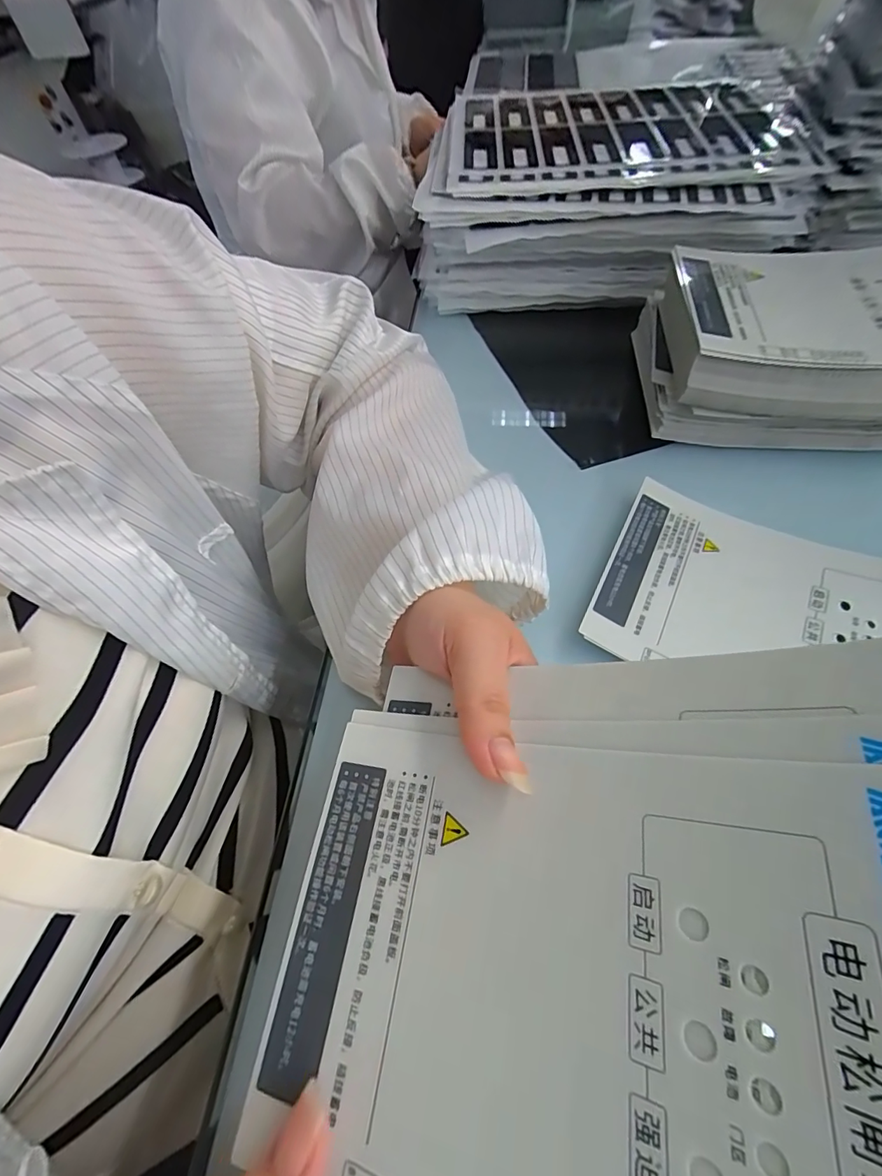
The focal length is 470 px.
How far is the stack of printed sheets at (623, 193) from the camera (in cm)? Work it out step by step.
Edges: (417, 188), (832, 164)
True size ≈ 38.8 cm
Apparent size = √((832 − 417)² + (188 − 164)²) = 416 px
Depth = focal length × true size ÷ apparent size = 470 × 38.8 ÷ 416 = 43.8 cm
